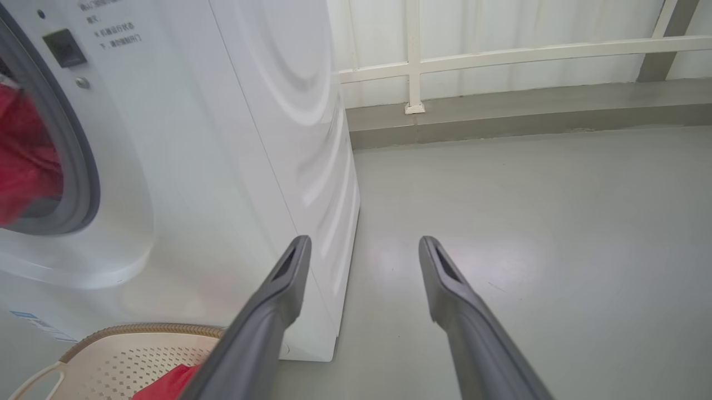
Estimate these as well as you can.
From the viewpoint of this photo, the basket near column 139, row 330 is 39.5 cm away.
Measured point to point, the spot at pixel column 334, row 154 and the spot at pixel column 366, row 306 are 30.0 cm apart.
The depth of the spot at pixel column 276, row 319 is 7.7 cm.
